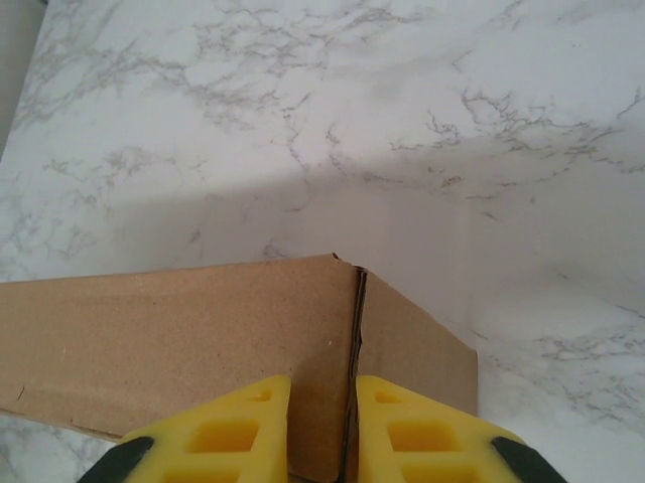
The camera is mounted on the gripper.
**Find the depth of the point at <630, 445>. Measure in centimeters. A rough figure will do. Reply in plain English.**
The estimated depth of the point at <630, 445> from the camera is 18 cm.

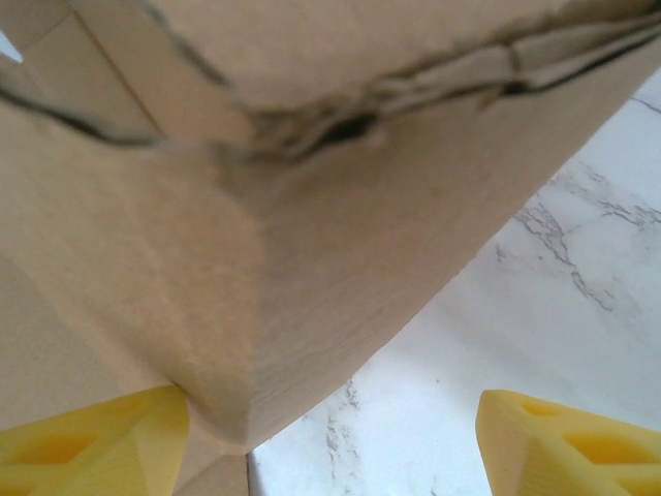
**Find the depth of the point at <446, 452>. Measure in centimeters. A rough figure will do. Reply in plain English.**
The estimated depth of the point at <446, 452> from the camera is 16 cm.

